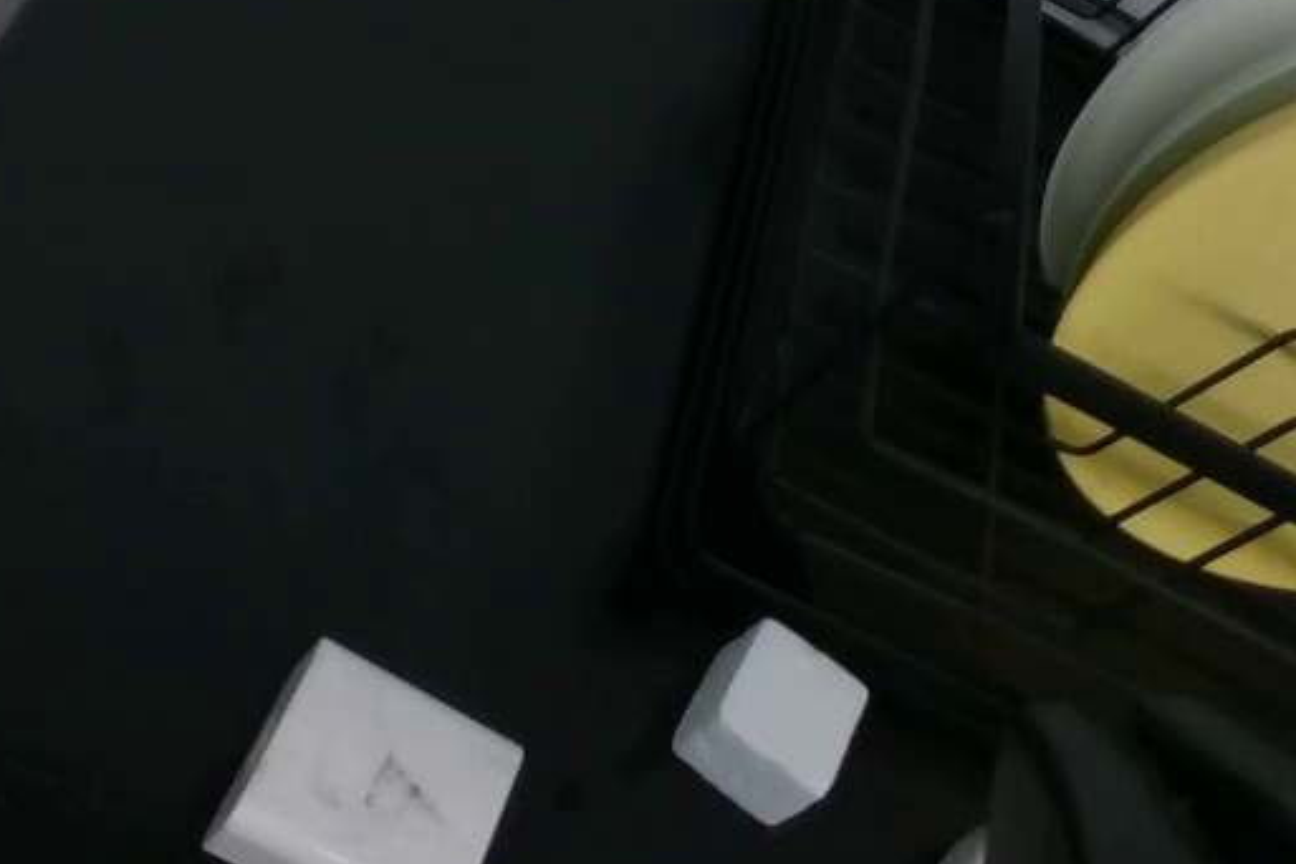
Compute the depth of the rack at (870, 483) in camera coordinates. Approx. 45.4 cm
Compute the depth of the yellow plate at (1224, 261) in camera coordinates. Approx. 41.1 cm
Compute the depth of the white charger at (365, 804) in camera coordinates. Approx. 32.0 cm
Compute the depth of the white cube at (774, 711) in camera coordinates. Approx. 38.3 cm
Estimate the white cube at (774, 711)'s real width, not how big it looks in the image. Approx. 4.0 cm
